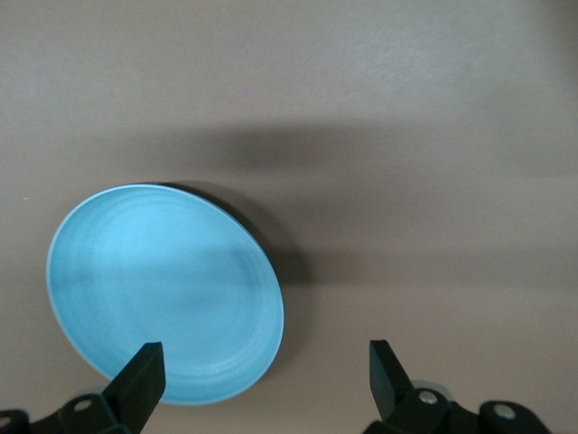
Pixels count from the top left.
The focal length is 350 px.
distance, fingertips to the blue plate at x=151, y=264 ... 18 cm
